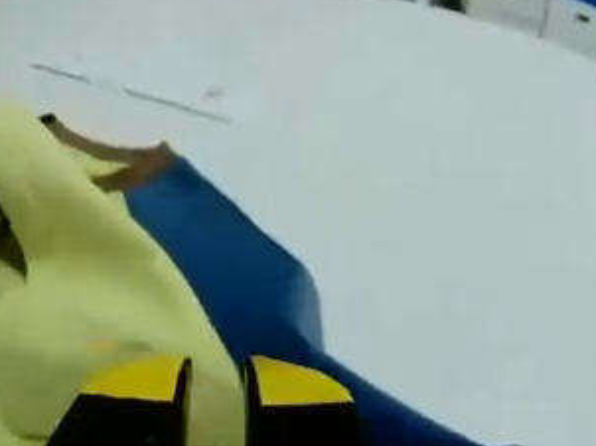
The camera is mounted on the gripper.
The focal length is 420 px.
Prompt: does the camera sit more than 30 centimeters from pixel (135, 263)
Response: no

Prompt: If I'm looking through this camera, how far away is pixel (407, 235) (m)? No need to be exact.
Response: 0.23 meters

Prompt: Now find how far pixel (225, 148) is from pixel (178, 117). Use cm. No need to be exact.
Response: 6 centimeters

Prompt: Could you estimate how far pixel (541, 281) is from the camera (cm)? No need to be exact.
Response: 21 centimeters

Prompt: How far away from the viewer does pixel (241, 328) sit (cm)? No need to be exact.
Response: 17 centimeters

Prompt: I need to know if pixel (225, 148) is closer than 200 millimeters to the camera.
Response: no

